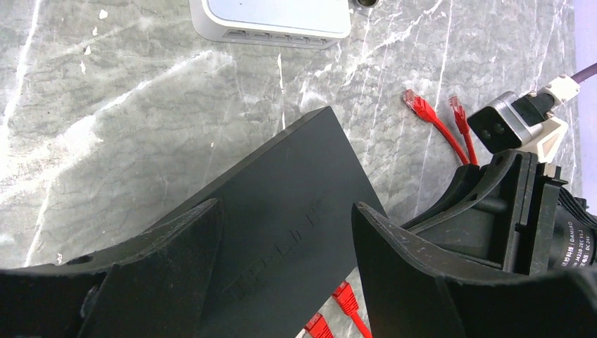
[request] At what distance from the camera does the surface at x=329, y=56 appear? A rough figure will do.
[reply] 9 inches
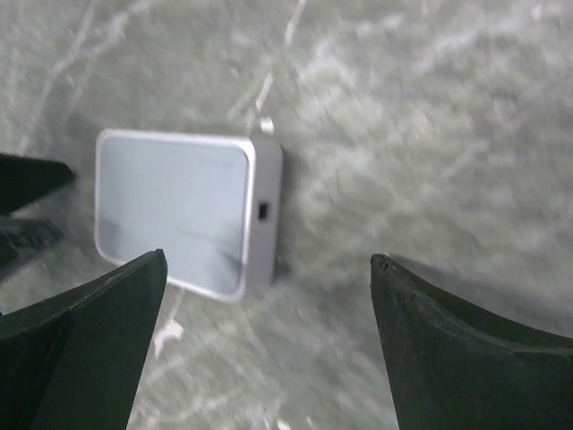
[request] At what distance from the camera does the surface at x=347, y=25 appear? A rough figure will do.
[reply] 6 inches
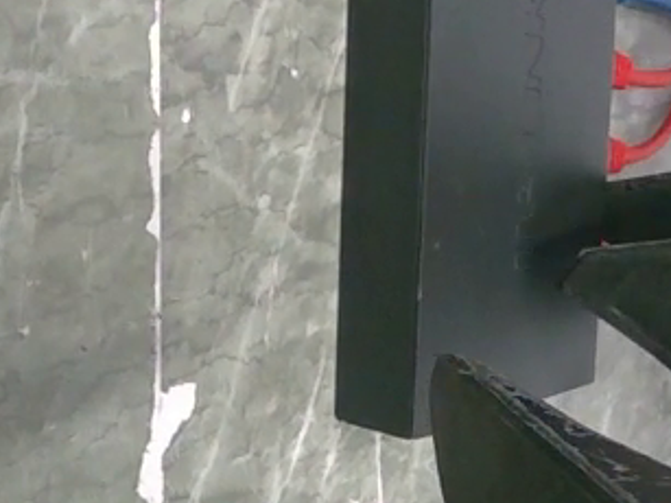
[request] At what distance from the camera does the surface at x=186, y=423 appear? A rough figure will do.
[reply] 8 inches
